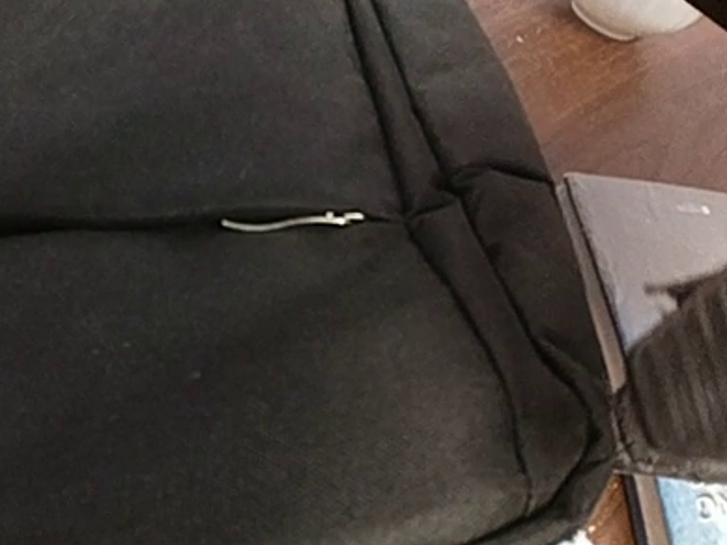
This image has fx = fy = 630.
> what depth is point (705, 499) at
(A) 121 mm
(B) 42 mm
(C) 71 mm
(D) 205 mm
D
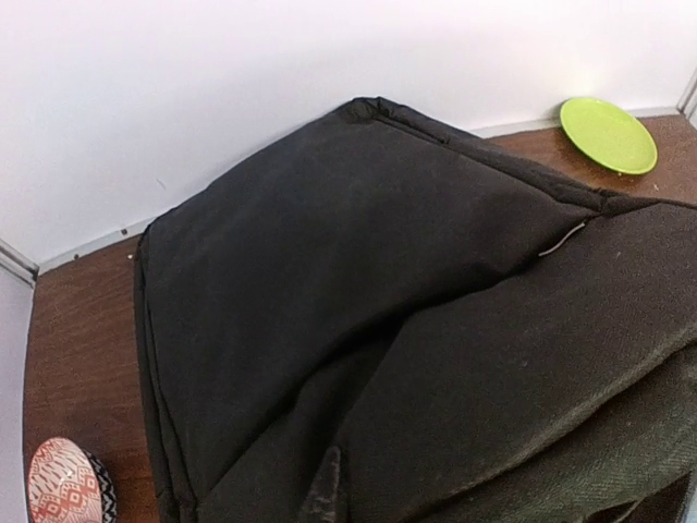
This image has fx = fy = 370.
> what depth is point (426, 47) at
(A) 597 mm
(B) 1068 mm
(C) 334 mm
(D) 187 mm
C
